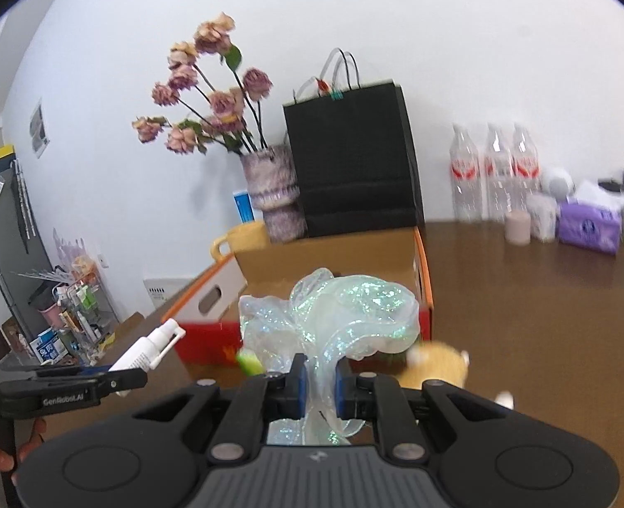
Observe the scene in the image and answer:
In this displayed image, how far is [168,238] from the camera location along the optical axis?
1143 mm

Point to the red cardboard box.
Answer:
[332, 262]

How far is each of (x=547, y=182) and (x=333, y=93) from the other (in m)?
0.49

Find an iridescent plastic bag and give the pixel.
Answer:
(336, 316)

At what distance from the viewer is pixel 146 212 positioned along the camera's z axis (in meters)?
1.14

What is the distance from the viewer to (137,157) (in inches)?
40.72

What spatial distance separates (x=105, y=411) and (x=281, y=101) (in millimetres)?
771

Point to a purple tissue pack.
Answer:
(591,227)

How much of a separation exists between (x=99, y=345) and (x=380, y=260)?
1.79 m

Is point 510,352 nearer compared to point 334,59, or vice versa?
point 510,352

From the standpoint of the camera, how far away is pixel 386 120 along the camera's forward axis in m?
0.54

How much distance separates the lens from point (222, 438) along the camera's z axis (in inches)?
2.21

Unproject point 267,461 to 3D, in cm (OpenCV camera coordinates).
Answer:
(-0.9, 3.9, 4.9)

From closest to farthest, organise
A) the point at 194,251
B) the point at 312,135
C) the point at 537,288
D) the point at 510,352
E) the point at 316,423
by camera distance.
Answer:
the point at 316,423 < the point at 510,352 < the point at 537,288 < the point at 312,135 < the point at 194,251

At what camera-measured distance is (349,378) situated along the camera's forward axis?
98 mm

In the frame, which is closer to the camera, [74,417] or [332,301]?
[332,301]

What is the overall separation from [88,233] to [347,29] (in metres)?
1.64

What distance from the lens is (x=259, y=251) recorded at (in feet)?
1.81

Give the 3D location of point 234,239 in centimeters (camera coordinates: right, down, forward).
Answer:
(-17.1, -3.4, 66.9)

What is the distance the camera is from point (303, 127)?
0.63 metres
